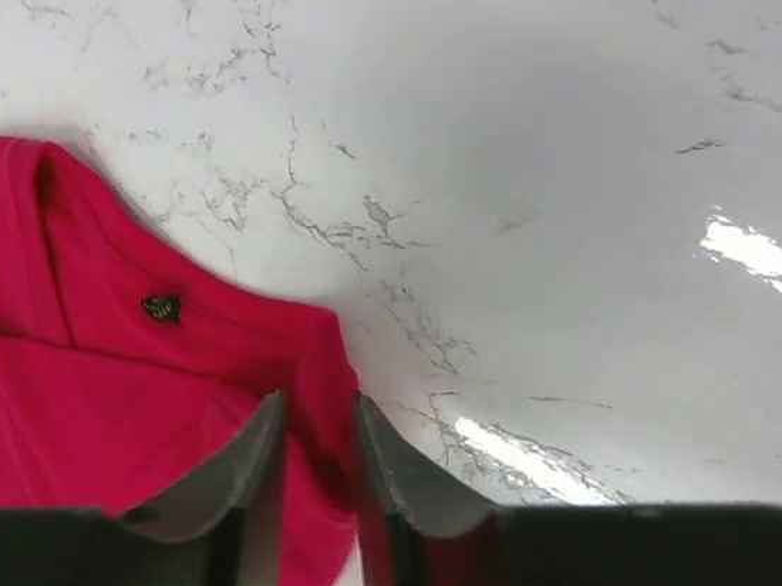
**Question:** distance camera the red cloth at column 30, row 389
(A) 25 inches
(B) 16 inches
(C) 10 inches
(D) 40 inches
**Answer:** C

**Question:** Checking alignment with the red cloth at column 30, row 389: does the arm go left or right?
(A) right
(B) left
**Answer:** B

